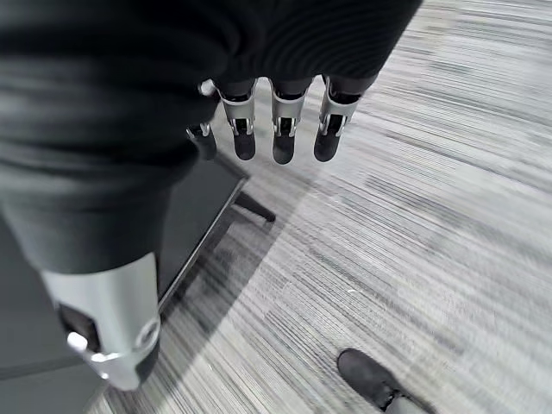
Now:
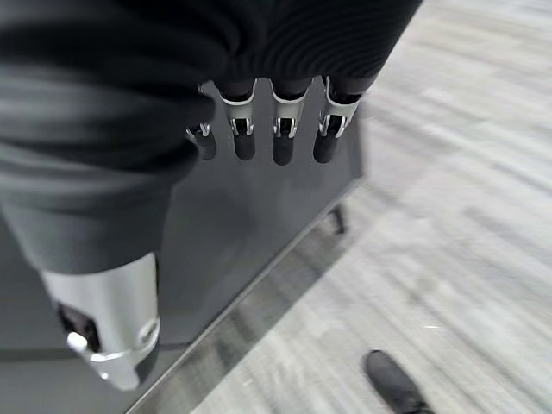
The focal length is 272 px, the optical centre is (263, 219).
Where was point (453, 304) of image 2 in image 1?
[365, 266]
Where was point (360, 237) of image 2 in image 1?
[285, 222]
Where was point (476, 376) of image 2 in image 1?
[390, 324]
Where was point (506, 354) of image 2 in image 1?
[412, 301]
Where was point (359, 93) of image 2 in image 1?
on the gripper
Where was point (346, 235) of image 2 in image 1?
[274, 223]
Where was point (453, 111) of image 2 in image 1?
hidden
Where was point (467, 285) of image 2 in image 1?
[375, 247]
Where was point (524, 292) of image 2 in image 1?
[421, 244]
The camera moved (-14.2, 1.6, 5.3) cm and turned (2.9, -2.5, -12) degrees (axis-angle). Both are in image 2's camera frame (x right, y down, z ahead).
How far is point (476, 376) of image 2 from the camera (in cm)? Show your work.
Same point in image 1: (390, 324)
Lens distortion: small
Corrected for the turn = (390, 324) rotated by (-2.9, 2.5, 12) degrees = (381, 369)
Disparity in x = 381 - 476 = -95 px
Pixels from centre = 381 - 263 = 118 px
Depth = (focal length * move right - pixels from centre * move ahead) / disparity = (272 * (-14.2) - 118 * 5.3) / (-95) = (-3862.4 - 625.4) / (-95) = -4487.8 / (-95) = 47.2 cm
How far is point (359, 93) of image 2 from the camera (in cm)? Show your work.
Same point in image 1: it moves with the camera, so can't triangulate
Depth by eye: about 11.1 cm
